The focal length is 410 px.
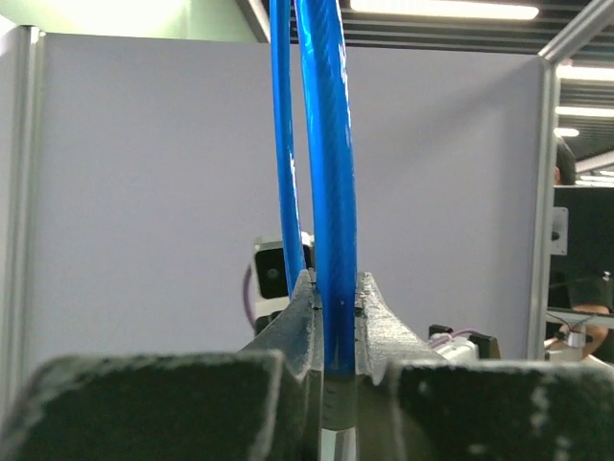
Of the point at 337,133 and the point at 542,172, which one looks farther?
the point at 542,172

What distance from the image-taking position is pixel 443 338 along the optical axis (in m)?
0.571

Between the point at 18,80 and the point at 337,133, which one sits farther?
the point at 18,80

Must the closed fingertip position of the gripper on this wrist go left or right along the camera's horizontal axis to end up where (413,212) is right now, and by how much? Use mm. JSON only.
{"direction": "right", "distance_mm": 195}

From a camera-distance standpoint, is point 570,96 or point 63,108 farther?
point 570,96

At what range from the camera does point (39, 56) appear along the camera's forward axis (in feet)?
2.829

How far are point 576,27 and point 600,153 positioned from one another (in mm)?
5029

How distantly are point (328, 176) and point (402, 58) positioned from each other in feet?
2.522

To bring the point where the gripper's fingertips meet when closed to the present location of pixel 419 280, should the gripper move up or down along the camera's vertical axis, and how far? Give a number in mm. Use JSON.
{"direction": "down", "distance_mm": 79}

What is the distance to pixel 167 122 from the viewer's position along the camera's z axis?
0.841 m

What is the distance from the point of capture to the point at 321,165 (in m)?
0.109

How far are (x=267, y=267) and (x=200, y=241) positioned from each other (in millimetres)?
570

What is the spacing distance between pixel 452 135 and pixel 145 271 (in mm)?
663

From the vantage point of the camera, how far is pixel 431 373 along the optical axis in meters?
0.033

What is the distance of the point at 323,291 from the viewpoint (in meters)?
0.114

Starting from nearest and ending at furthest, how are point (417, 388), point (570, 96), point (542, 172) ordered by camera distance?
point (417, 388), point (542, 172), point (570, 96)

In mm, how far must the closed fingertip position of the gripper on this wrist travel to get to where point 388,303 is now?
672

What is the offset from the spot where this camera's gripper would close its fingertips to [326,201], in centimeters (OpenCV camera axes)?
(-0.8, -2.7, -3.8)

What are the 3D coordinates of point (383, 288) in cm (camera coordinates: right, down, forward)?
(15.0, 11.3, 79.3)

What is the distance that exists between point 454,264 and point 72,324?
30.47 inches

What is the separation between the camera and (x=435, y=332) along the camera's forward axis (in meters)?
0.629

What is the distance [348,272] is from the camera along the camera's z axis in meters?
0.115

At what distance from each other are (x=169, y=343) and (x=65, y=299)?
0.229 meters

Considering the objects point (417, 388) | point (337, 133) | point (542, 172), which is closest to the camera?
point (417, 388)

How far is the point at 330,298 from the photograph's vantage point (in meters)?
0.109

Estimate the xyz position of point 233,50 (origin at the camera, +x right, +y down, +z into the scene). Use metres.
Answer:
(-0.141, -0.351, 0.821)

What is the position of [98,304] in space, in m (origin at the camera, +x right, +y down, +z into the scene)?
(-0.416, 0.150, 0.872)
